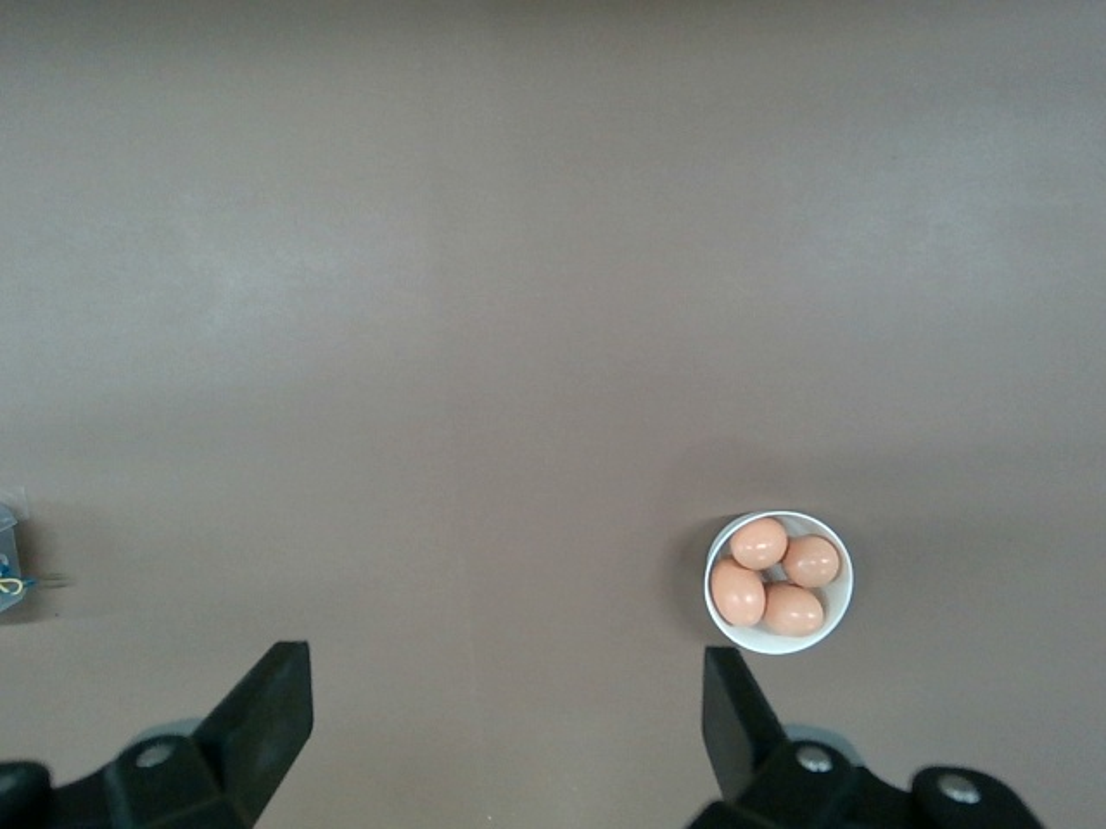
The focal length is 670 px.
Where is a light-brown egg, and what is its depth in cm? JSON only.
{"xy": [813, 562], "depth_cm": 52.7}
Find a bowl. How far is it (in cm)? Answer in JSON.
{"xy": [835, 596], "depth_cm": 53.7}
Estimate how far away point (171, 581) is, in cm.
58.5
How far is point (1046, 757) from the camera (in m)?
0.59
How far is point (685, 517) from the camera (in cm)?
57.2
